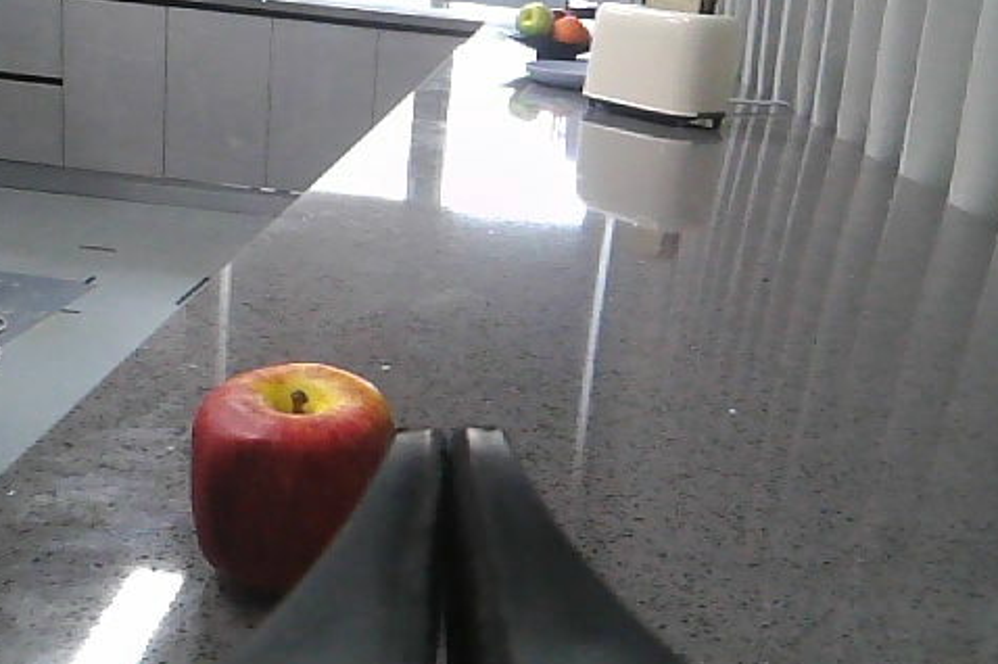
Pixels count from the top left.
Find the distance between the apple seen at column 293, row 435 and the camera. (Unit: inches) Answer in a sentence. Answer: The apple seen at column 293, row 435 is at a depth of 12.4 inches.
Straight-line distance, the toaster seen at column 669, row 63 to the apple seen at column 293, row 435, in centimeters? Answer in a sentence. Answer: Measured in 3D, the distance from the toaster seen at column 669, row 63 to the apple seen at column 293, row 435 is 125.6 centimeters.
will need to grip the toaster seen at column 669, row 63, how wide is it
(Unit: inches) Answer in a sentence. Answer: The real width of the toaster seen at column 669, row 63 is roughly 5.7 inches.
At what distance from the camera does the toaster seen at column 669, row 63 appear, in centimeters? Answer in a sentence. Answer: In camera coordinates, the toaster seen at column 669, row 63 has a depth of 147.7 centimeters.
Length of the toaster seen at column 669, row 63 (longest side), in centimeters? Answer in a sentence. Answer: From one end to the other, the toaster seen at column 669, row 63 is roughly 21.5 centimeters.
